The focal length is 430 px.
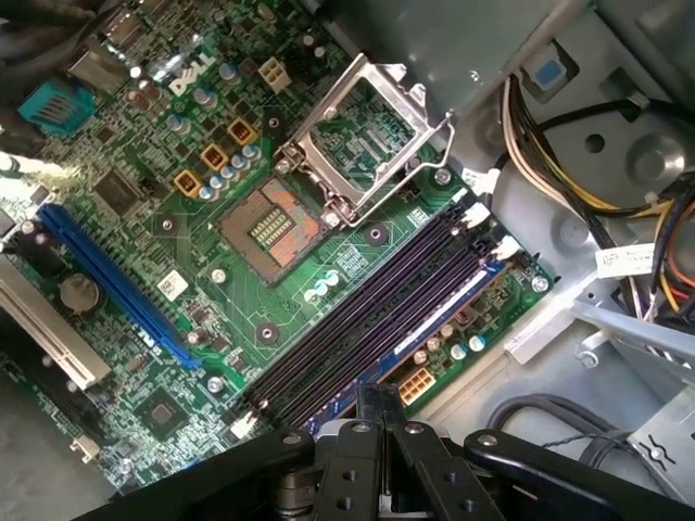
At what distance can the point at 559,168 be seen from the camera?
21.1 cm

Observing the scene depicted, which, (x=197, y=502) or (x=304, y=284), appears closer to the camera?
(x=197, y=502)

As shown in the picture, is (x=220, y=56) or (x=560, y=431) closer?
(x=220, y=56)

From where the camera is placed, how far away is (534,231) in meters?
0.223

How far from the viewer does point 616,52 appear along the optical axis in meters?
0.215

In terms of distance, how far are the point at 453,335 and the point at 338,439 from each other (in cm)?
12.2

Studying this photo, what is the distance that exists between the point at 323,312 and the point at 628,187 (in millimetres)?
170

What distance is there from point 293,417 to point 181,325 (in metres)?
0.075

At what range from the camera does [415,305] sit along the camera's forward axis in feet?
0.696

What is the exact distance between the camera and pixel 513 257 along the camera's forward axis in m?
0.205

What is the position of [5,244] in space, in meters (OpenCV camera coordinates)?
(-0.172, -0.010, 0.213)

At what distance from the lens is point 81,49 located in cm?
18.2

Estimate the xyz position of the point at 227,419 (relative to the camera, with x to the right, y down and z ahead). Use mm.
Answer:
(-58, 74, 205)

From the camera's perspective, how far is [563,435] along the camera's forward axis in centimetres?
23.4

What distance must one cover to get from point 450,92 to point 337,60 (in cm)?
7.0

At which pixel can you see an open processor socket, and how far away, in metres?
(273, 228), 0.217 metres

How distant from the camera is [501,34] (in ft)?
0.378

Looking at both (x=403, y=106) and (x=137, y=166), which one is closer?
(x=403, y=106)
